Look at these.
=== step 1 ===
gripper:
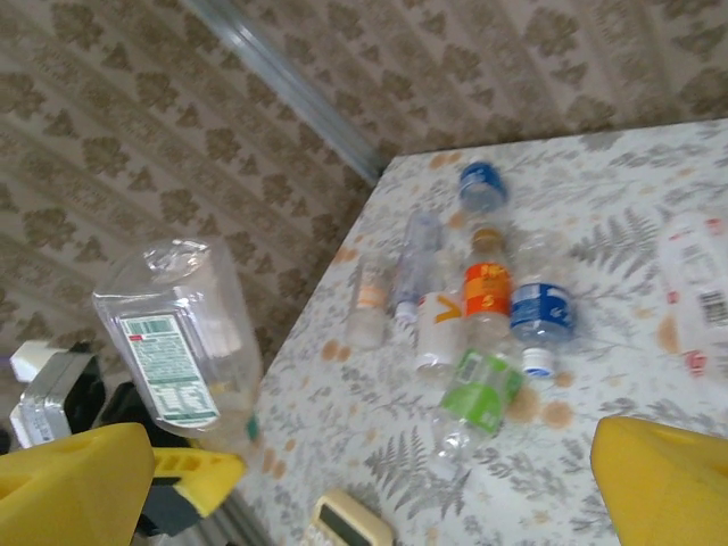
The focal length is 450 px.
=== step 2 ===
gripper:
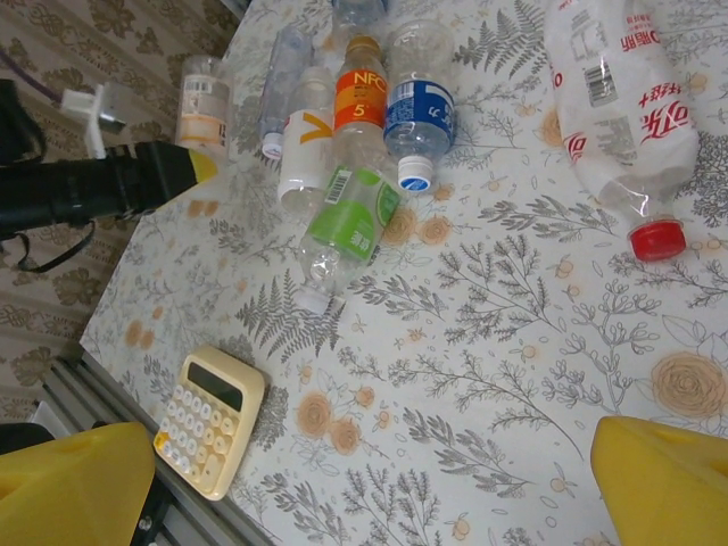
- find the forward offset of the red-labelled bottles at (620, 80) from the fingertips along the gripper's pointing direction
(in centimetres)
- 28.5 cm.
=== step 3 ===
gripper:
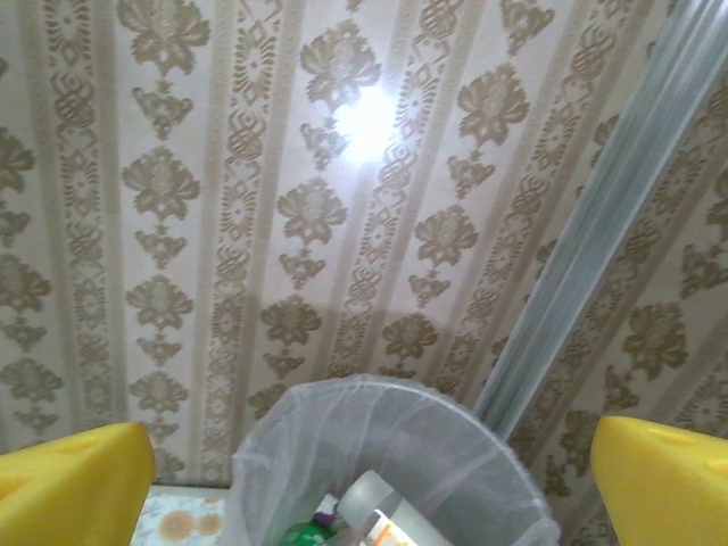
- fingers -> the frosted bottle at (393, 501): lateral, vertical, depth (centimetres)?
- Right: 2.8 cm, down: 34.0 cm, forward: 24.8 cm.
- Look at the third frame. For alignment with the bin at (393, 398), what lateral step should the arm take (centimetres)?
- Right: 2.8 cm.
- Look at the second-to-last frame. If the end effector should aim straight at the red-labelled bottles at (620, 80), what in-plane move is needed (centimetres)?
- Right: 18.9 cm, up: 6.3 cm.
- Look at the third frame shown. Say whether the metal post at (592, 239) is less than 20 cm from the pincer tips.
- No.
